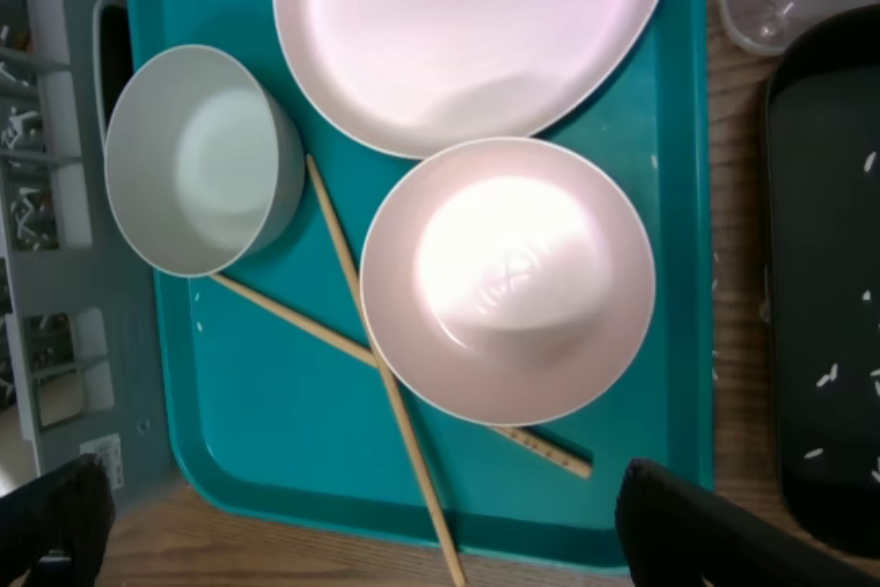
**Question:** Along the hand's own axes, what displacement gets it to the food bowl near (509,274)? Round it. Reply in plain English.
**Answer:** In the tool frame, the offset from the fingertips to the food bowl near (509,274) is 7cm right, 3cm down and 17cm forward.

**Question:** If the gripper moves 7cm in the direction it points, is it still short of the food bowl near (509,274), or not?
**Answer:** Yes.

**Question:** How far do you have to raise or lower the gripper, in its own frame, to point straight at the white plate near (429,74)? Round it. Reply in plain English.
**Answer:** Seen from the wrist camera, the white plate near (429,74) sits off the gripper axis vertically, at 6cm up.

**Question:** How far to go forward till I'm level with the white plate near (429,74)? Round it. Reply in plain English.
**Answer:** The axial distance from the jaws to the white plate near (429,74) is 21cm.

